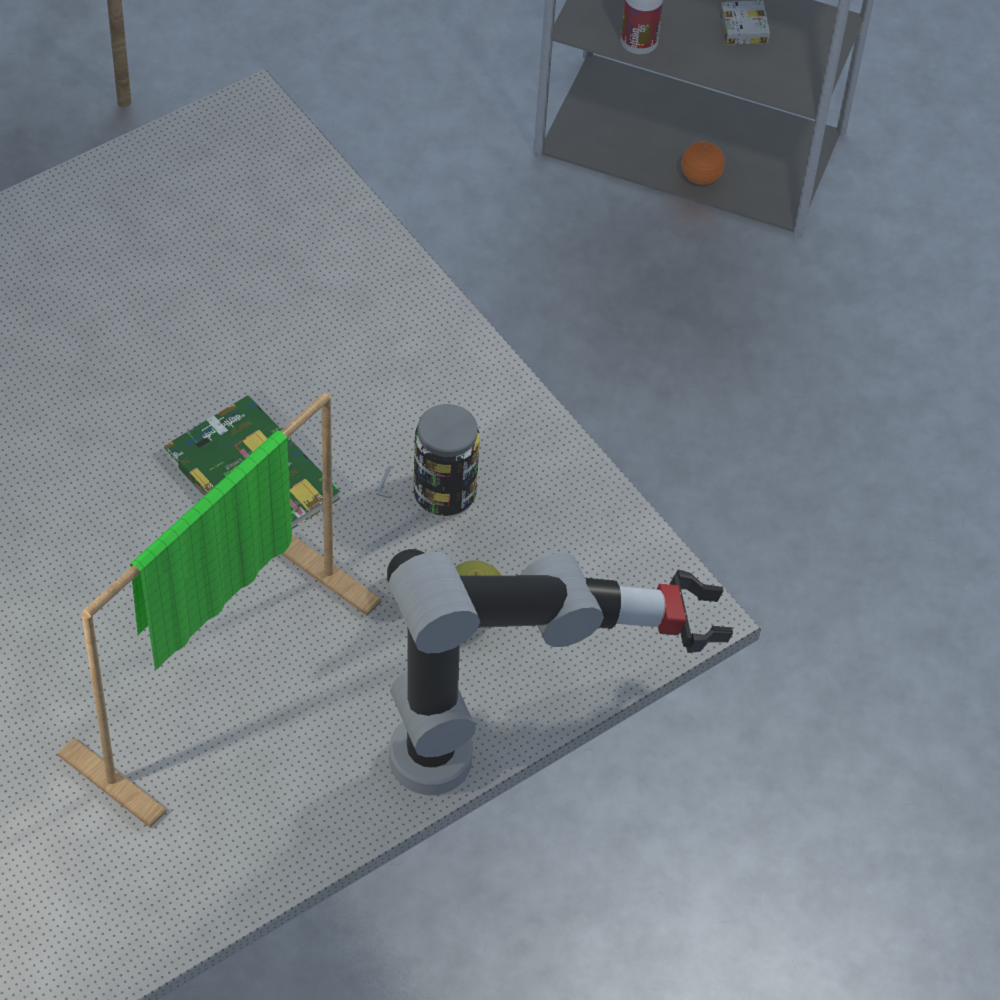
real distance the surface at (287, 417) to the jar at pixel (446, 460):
0.30 m
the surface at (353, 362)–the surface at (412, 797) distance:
0.71 m
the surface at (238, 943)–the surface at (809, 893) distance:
1.37 m
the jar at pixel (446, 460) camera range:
3.64 m
